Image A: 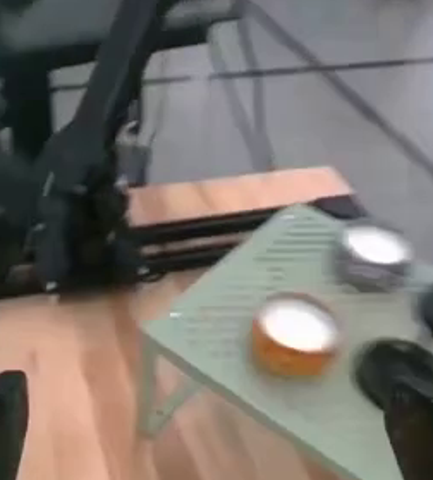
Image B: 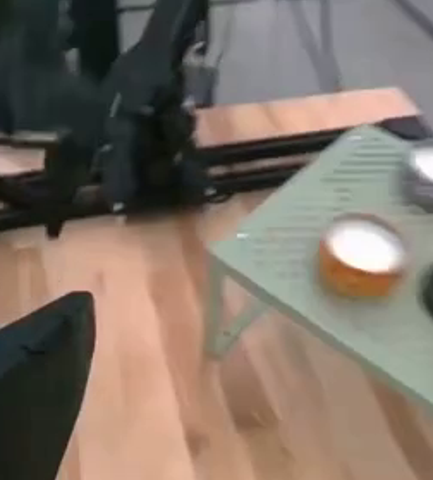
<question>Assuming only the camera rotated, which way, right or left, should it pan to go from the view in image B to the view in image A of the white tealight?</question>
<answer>right</answer>
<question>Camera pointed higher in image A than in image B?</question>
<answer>yes</answer>
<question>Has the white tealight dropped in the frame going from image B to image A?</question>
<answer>yes</answer>
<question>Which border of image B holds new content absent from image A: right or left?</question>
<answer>left</answer>
